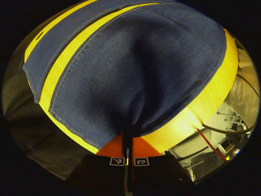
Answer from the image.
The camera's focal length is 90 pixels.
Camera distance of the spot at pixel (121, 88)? ~10.5 centimetres
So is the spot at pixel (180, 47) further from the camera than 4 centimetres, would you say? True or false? true
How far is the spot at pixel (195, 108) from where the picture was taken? ~11.1 centimetres
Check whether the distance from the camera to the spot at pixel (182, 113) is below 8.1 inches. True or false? true
